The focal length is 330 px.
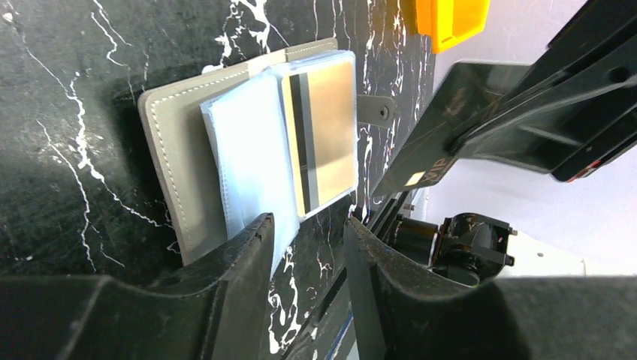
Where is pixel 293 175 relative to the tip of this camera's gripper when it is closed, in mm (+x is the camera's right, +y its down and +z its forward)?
(-9, -22, 35)

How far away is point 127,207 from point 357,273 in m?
0.086

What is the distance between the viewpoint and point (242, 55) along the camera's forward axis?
155 mm

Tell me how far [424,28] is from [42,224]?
44.0 centimetres

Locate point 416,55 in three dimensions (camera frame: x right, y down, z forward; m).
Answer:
(0.146, -0.178, 0.452)

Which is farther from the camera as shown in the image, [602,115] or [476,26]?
[476,26]

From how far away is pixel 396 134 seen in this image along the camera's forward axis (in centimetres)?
43.3

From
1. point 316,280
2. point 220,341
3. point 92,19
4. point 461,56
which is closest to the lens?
point 220,341

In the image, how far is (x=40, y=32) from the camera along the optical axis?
0.086 meters

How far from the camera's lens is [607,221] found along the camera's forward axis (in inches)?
23.13

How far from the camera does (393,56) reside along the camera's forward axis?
361 millimetres

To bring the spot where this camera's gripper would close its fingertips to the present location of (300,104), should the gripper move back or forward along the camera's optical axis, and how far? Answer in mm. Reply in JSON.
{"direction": "forward", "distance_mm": 25}

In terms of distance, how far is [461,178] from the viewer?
2.275 ft

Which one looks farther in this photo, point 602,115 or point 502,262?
point 502,262

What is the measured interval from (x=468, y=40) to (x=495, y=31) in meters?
0.042

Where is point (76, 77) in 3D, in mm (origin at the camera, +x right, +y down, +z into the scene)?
(-70, -32, 96)

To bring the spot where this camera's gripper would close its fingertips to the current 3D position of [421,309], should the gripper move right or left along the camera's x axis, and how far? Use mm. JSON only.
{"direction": "right", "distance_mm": 19}

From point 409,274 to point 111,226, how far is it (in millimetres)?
101

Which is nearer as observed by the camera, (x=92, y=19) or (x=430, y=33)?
(x=92, y=19)

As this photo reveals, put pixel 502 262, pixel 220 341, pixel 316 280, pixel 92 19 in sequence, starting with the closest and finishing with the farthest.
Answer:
pixel 220 341
pixel 92 19
pixel 316 280
pixel 502 262

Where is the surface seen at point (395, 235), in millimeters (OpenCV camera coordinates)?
(118, 75, 461)

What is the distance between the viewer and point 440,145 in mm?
176

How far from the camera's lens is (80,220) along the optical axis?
10.4 centimetres

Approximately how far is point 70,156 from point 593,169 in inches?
10.35

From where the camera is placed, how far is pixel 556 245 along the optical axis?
65.1 cm

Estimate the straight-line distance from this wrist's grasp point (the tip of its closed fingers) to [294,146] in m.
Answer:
0.049

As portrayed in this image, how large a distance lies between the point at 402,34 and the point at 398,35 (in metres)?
0.014
